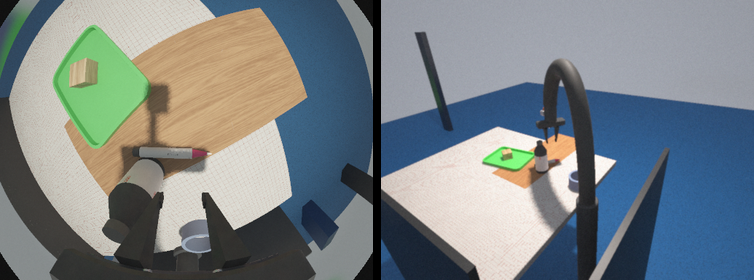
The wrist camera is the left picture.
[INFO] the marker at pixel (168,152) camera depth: 0.230 m
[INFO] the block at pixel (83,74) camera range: 0.171 m
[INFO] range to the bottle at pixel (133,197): 0.140 m
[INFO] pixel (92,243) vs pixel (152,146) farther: pixel (92,243)
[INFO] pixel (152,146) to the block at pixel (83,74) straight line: 0.191 m
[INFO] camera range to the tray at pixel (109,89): 0.217 m
